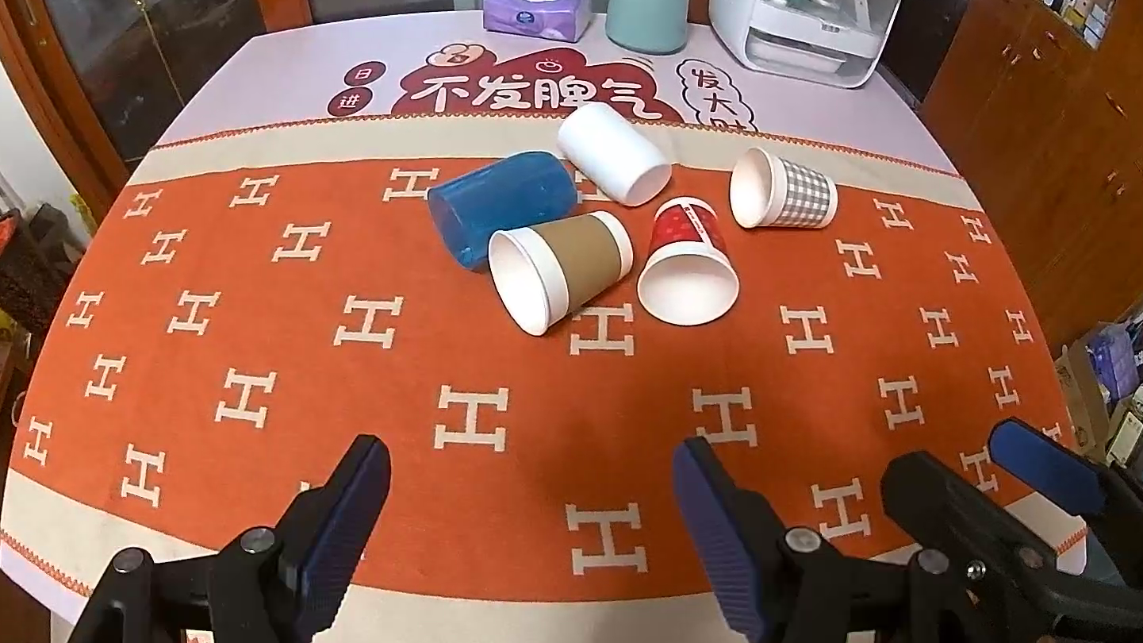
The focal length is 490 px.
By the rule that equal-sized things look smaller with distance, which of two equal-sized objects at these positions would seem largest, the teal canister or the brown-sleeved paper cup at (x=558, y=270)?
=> The brown-sleeved paper cup
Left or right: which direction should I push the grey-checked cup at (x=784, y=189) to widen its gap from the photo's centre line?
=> Right
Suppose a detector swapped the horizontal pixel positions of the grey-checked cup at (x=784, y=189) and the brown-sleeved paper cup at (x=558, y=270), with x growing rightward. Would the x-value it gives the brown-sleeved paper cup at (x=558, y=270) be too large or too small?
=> Too large
